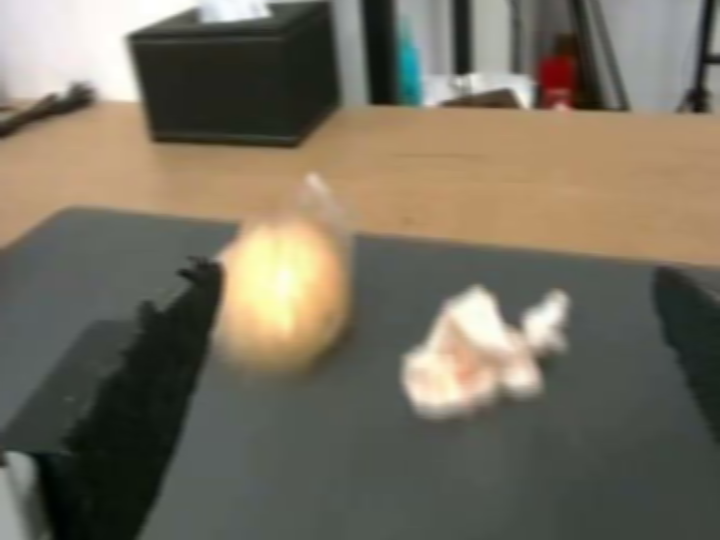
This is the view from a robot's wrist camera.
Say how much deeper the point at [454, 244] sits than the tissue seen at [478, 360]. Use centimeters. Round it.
around 12 centimetres
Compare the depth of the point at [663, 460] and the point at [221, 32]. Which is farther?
the point at [221, 32]
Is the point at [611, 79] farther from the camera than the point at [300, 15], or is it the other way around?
the point at [611, 79]
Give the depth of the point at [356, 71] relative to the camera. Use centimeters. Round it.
around 85 centimetres
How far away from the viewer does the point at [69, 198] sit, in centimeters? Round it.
around 55 centimetres
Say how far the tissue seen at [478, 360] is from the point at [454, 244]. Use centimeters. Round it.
around 13 centimetres
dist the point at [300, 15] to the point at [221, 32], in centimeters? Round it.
around 8 centimetres
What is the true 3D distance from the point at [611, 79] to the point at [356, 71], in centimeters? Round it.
around 213 centimetres
